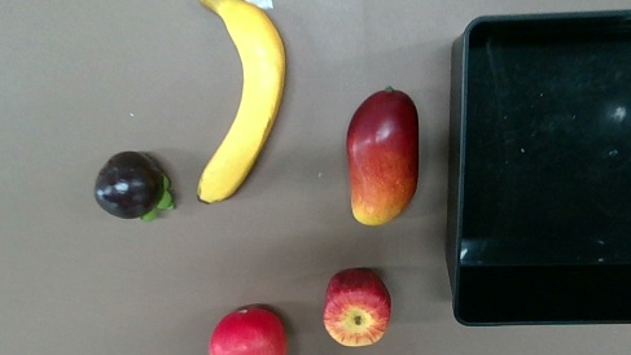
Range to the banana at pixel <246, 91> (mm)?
Approximately 430 millimetres

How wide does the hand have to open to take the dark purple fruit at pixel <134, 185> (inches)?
Approximately 2.1 inches

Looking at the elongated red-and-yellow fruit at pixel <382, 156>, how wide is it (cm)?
Approximately 5.9 centimetres

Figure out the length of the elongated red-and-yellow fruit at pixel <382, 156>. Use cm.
Approximately 11.5 centimetres

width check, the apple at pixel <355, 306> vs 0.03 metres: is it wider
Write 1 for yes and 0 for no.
1

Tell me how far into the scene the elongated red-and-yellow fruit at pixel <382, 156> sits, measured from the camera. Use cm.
Approximately 42.0 centimetres

